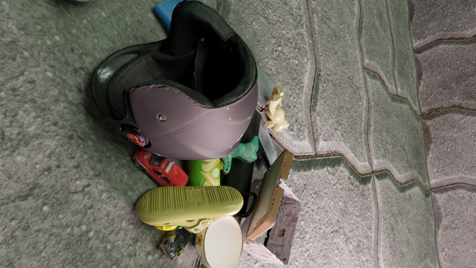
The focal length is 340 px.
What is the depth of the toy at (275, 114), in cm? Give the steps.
Edges: (274, 87), (281, 131)
True span across the line of sight: about 11.8 cm
Apparent span = sqrt((281 - 274)^2 + (131 - 87)^2) = 45 px
Depth = focal length * true span / apparent span = 340 * 11.8 / 45 = 89.2 cm
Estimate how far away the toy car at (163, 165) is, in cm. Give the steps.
Edges: (137, 148), (185, 185)
True span across the line of sight: about 11.4 cm
Apparent span = sqrt((185 - 137)^2 + (185 - 148)^2) = 61 px
Depth = focal length * true span / apparent span = 340 * 11.4 / 61 = 63.5 cm
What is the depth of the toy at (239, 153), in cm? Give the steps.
Edges: (257, 136), (224, 173)
True span across the line of sight: about 10.8 cm
Apparent span = sqrt((257 - 224)^2 + (173 - 136)^2) = 50 px
Depth = focal length * true span / apparent span = 340 * 10.8 / 50 = 73.4 cm
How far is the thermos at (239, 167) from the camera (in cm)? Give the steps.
Edges: (255, 111), (240, 213)
True span across the line of sight: about 23.6 cm
Apparent span = sqrt((255 - 240)^2 + (213 - 111)^2) = 103 px
Depth = focal length * true span / apparent span = 340 * 23.6 / 103 = 77.9 cm
